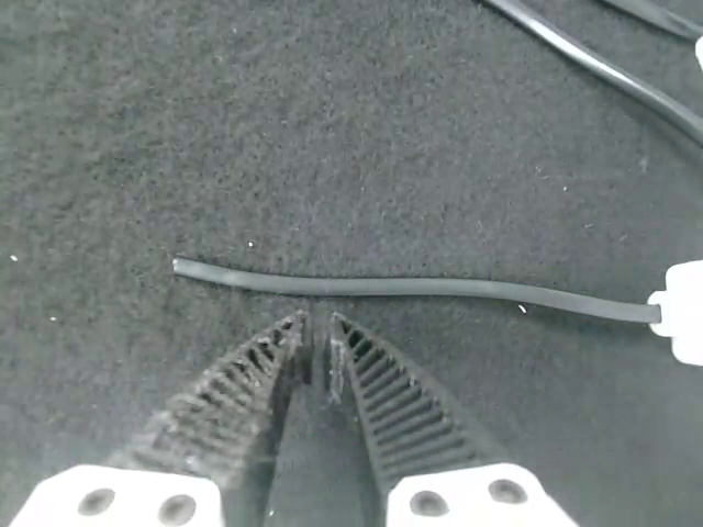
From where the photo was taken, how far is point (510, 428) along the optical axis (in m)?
0.14

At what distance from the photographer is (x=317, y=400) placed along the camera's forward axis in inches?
5.46

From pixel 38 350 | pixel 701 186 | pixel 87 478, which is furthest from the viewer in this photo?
pixel 701 186

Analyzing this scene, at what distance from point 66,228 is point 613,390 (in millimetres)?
163

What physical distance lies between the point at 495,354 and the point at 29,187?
0.14m

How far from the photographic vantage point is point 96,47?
14.1cm

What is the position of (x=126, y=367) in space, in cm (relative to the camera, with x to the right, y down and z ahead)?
(-5.9, 3.0, 13.5)

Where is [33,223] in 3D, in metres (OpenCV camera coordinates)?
(-0.085, -0.009, 0.136)

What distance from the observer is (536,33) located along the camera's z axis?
6.00 inches

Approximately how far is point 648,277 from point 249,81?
13.1cm

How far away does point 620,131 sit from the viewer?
0.504 feet

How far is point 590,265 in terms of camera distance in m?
0.15

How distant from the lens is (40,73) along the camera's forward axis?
139 millimetres

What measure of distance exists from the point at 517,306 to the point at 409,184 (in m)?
0.05

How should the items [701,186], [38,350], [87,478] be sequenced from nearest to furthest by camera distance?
[87,478]
[38,350]
[701,186]

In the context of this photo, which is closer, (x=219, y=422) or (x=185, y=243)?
(x=219, y=422)

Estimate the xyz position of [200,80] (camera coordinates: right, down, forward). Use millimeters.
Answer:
(-42, -50, 143)

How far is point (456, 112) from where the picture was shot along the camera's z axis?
0.15m

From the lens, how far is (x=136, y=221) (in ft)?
0.45

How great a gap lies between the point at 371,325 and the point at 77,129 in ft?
0.32

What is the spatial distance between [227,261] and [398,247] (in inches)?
1.91

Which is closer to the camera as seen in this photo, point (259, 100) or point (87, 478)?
point (87, 478)

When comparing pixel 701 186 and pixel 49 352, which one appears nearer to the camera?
pixel 49 352
